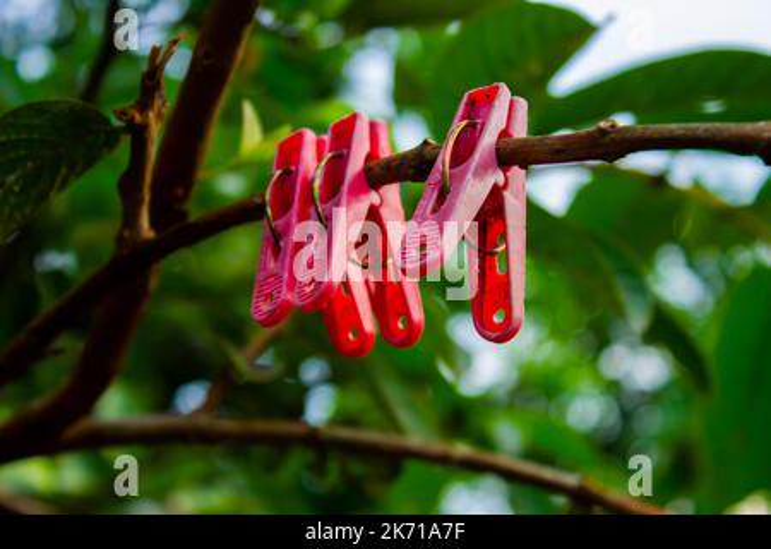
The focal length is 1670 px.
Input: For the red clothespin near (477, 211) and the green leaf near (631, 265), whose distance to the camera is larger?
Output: the green leaf
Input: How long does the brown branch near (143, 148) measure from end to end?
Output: 2.5 inches
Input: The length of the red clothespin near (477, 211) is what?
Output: 2.7 inches
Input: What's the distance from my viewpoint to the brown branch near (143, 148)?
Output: 20.5 inches
